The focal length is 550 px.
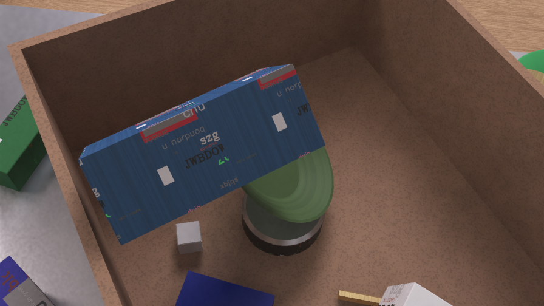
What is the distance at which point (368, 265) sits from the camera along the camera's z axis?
22.10 inches

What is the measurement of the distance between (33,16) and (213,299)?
47.2 centimetres

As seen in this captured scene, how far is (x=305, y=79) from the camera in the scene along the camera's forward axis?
693 mm

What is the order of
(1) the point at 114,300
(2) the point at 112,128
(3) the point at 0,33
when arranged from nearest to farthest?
(1) the point at 114,300, (2) the point at 112,128, (3) the point at 0,33

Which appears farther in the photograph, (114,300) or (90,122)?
(90,122)

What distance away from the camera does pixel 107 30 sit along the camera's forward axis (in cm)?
51.0

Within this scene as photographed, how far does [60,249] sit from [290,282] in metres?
0.24

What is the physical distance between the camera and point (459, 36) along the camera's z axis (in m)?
0.54

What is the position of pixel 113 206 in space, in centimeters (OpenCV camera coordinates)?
(-10.8, 3.6, 37.5)

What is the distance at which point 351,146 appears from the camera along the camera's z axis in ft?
2.10

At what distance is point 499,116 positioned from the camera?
0.53 metres

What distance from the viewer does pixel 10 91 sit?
26.24 inches

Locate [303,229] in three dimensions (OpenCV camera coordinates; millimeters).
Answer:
(31, 75, 542)

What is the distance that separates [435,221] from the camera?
0.59 m

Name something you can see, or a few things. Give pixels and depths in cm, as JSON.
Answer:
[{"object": "box", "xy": [200, 150], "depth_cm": 38.7}, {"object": "block", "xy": [189, 237], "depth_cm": 54.4}]

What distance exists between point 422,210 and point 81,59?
383mm

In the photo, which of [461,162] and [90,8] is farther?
[90,8]

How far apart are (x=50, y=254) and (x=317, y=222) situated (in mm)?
272
